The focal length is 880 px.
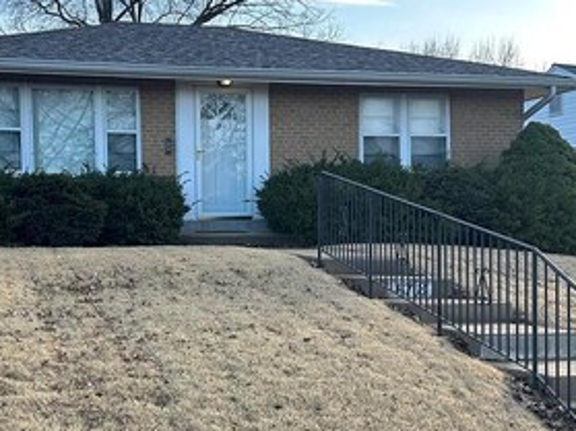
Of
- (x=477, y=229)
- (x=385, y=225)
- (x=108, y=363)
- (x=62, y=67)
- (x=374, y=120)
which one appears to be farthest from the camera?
(x=374, y=120)

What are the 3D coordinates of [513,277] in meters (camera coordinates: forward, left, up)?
(8.97, -2.21, -0.62)

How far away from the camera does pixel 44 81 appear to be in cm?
1380

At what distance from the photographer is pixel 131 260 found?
965 centimetres

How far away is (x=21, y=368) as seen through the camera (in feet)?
18.6

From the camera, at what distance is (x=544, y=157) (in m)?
14.7

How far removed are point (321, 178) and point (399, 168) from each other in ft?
12.4

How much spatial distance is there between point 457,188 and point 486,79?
7.33 feet

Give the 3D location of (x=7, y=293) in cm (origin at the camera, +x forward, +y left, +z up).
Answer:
(766, 251, -70)

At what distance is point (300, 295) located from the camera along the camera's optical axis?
8.28m

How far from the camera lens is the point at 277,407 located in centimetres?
543

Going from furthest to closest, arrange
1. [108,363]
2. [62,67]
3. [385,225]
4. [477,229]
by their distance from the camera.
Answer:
[62,67]
[385,225]
[477,229]
[108,363]

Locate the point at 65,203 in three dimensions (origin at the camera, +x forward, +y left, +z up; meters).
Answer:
(12.04, 3.10, 0.18)

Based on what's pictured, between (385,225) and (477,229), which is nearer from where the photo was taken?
(477,229)

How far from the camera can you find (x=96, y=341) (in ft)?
21.1

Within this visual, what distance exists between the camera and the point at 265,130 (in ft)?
49.0

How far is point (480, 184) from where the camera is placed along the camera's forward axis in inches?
565

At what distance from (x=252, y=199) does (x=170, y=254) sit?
4559mm

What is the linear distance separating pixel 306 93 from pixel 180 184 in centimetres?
285

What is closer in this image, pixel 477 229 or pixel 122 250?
pixel 477 229

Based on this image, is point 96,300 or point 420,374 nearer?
point 420,374

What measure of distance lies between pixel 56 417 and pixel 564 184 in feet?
37.0

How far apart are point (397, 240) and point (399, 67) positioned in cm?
655
